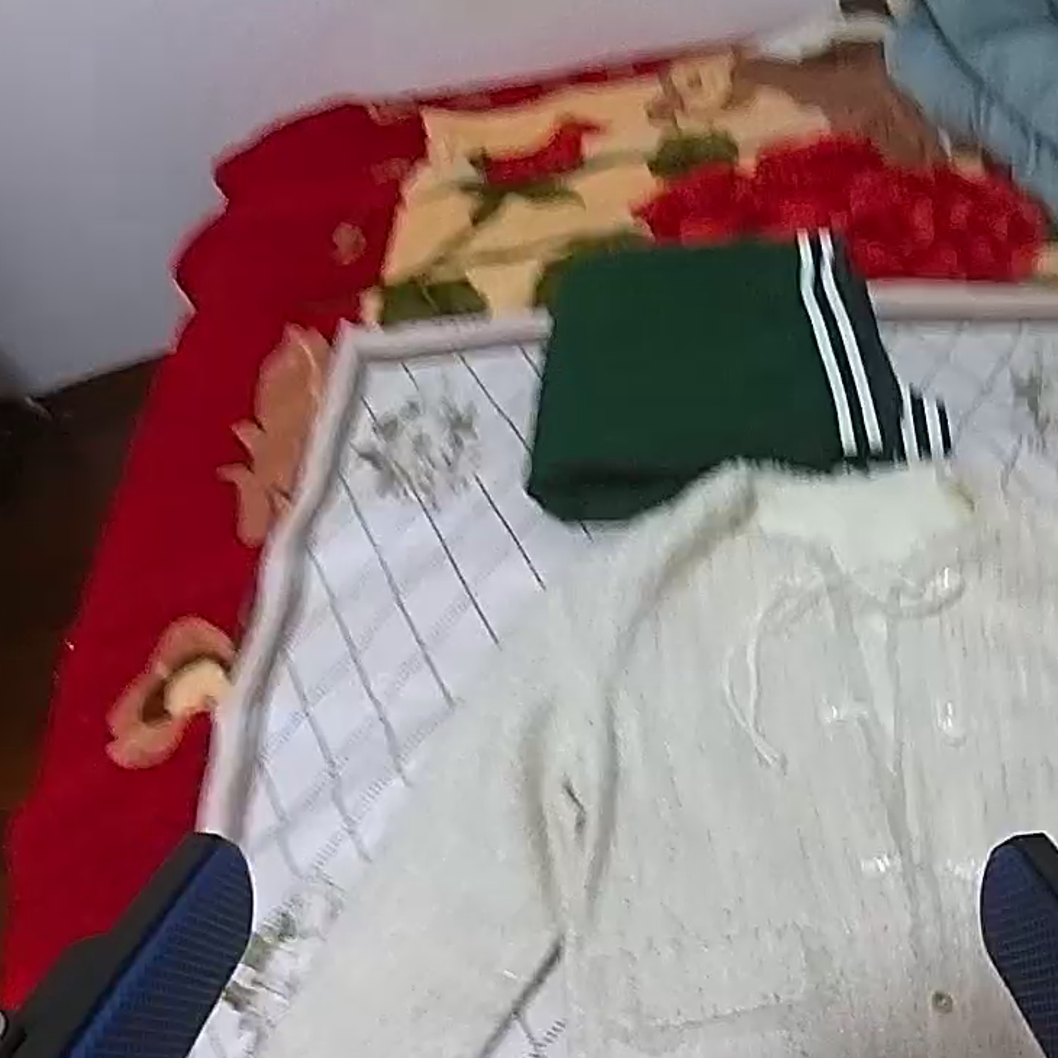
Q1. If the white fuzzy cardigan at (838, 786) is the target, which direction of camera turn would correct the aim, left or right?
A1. Right

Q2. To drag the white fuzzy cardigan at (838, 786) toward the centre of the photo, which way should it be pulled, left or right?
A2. Left

